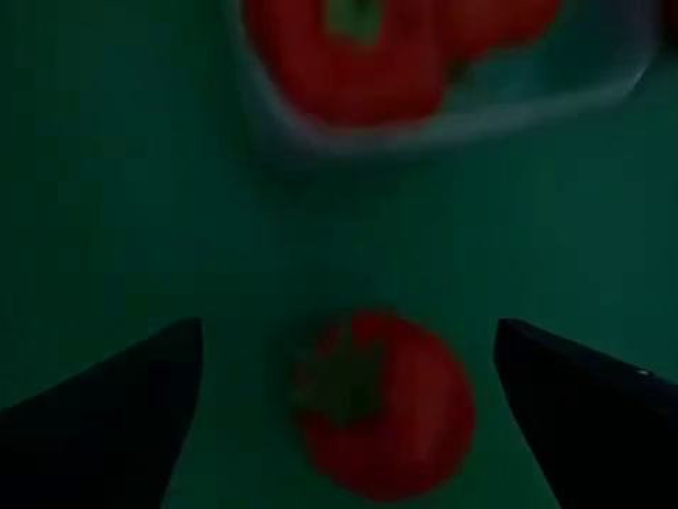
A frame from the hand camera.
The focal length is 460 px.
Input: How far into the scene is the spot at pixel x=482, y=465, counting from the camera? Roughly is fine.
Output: 225 millimeters
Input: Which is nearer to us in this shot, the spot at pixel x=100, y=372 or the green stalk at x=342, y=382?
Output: the spot at pixel x=100, y=372
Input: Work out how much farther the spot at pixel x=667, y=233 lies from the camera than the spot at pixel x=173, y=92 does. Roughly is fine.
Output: 75 millimeters
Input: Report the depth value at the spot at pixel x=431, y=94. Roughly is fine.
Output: 151 millimeters
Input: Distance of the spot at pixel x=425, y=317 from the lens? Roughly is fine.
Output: 222 millimeters
